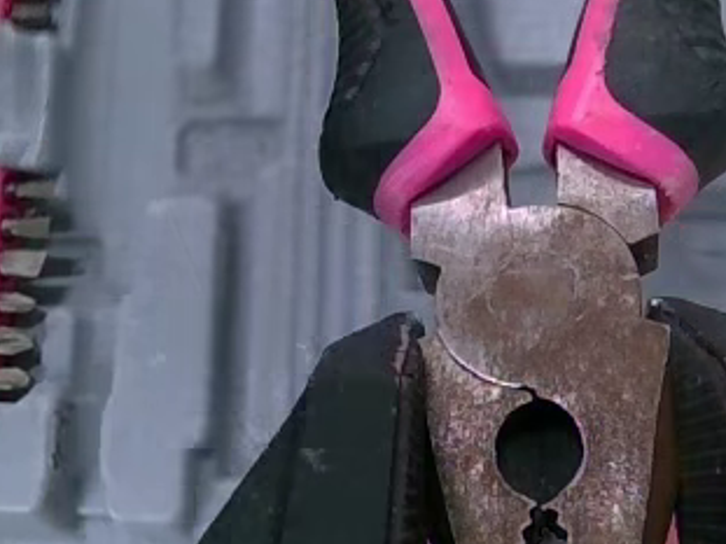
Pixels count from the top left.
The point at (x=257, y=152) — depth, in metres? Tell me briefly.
0.190m or so.
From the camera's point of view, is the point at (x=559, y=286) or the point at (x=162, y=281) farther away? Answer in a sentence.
The point at (x=162, y=281) is more distant.
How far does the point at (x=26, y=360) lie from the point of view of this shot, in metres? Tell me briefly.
Somewhere near 0.196m.
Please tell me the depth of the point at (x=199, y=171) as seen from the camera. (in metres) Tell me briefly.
About 0.195m.
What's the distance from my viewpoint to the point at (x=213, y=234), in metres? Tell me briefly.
About 0.183m from the camera.
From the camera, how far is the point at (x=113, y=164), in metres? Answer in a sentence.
It's roughly 0.201m from the lens.
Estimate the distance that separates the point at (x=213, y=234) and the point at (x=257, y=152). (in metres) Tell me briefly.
Somewhere around 0.020m.
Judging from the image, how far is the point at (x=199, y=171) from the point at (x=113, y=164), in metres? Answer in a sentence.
The distance is about 0.020m.
